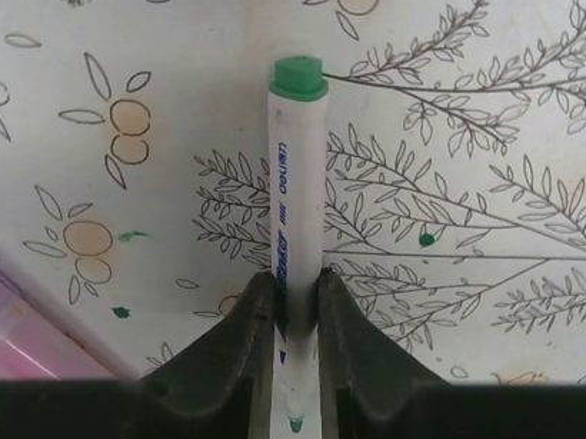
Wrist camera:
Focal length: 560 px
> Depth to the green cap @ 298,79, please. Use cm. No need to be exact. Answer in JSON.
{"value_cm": 11}
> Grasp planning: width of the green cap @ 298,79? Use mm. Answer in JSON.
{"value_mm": 11}
